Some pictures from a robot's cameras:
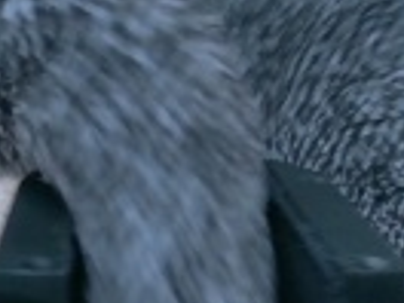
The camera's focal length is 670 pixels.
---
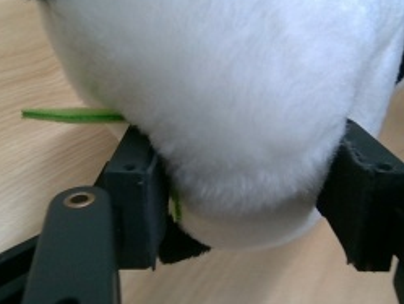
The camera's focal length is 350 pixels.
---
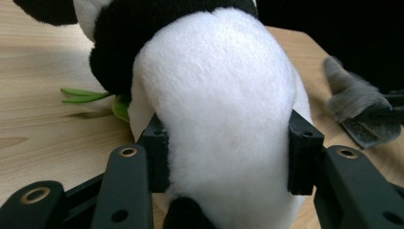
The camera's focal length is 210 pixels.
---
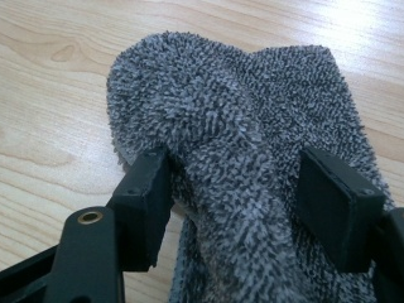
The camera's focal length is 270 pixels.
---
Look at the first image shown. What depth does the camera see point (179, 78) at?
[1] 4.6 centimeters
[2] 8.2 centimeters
[2] 8.2 centimeters
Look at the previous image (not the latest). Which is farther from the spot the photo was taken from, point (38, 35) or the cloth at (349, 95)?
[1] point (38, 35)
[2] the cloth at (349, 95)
[2] the cloth at (349, 95)
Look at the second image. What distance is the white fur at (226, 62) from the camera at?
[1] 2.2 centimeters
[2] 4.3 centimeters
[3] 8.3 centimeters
[3] 8.3 centimeters
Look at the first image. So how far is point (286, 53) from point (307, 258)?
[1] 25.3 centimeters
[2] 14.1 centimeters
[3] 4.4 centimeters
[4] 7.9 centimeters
[3] 4.4 centimeters
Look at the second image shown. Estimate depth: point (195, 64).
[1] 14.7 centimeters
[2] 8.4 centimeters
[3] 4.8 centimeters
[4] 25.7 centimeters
[2] 8.4 centimeters
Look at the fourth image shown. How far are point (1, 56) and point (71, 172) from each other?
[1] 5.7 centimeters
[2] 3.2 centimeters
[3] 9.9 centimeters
[3] 9.9 centimeters
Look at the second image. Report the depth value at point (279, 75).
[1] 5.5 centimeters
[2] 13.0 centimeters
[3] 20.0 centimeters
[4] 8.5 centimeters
[4] 8.5 centimeters
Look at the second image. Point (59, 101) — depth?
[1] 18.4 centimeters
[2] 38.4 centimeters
[1] 18.4 centimeters
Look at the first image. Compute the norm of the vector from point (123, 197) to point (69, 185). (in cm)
0.8 centimeters.
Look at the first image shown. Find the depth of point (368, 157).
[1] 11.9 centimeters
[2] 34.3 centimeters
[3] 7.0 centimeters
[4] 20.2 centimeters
[1] 11.9 centimeters
